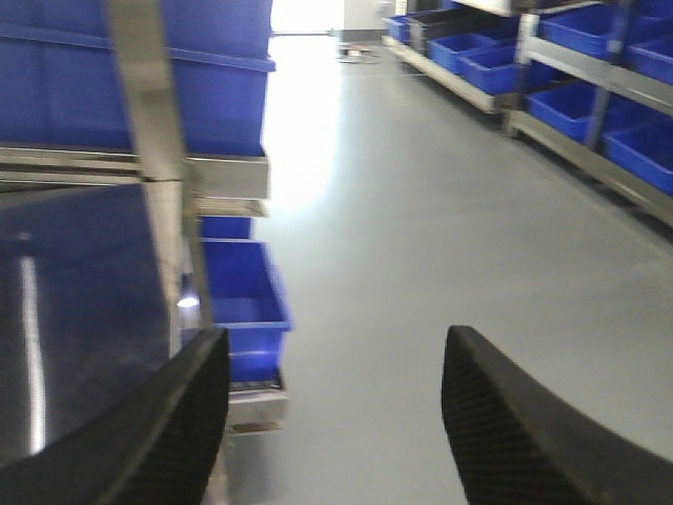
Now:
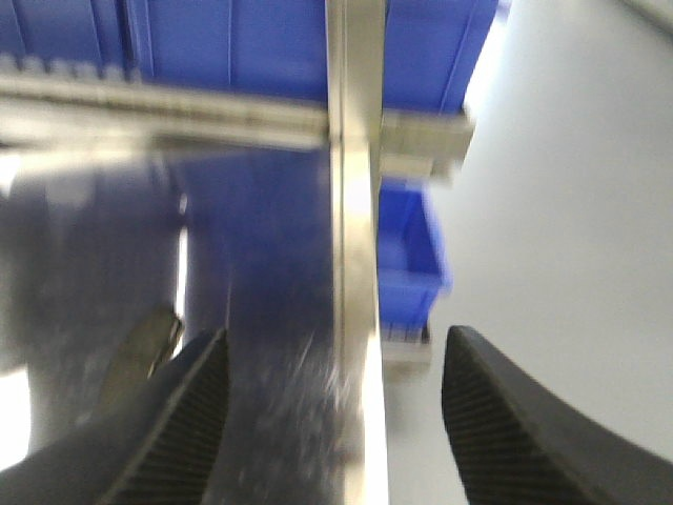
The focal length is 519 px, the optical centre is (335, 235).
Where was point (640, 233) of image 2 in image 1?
[460, 270]
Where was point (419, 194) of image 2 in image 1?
[257, 244]
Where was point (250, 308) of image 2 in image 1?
[50, 308]
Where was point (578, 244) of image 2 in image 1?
[412, 286]
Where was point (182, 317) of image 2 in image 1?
out of view
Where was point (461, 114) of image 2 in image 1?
[260, 156]
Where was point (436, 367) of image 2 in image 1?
[294, 412]
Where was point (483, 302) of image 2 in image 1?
[334, 347]
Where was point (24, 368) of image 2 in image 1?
out of view
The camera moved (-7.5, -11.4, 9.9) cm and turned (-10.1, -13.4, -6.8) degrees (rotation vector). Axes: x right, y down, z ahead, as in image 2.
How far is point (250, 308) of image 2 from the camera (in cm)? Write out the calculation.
In image 1: (50, 308)
Lens distortion: small
Corrected for the turn = (50, 308) rotated by (10.1, 13.4, 6.8) degrees = (192, 189)
Parallax in y = 189 - 308 = -119 px
Pixels from centre = 189 - 235 = -46 px
Depth = (focal length * move down - pixels from centre * move ahead) / parallax = (519 * (-11.4) - (-46) * 9.9) / (-119) = (-5916.6 - (-455.4)) / (-119) = -5461.2 / (-119) = 45.9 cm
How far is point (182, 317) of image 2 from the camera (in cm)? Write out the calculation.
In image 1: out of view, so can't triangulate
Depth by eye ~ 44.9 cm
